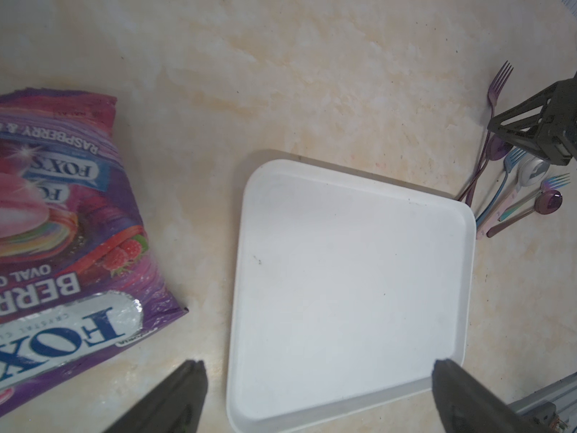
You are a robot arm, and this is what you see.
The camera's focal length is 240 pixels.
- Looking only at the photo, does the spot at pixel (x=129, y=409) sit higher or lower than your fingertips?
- lower
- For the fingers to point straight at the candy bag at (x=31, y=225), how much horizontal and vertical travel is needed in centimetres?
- 14.7 centimeters left, 3.2 centimeters up
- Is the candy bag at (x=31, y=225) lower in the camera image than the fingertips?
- no
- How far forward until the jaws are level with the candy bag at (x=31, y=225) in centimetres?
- 5.3 centimeters
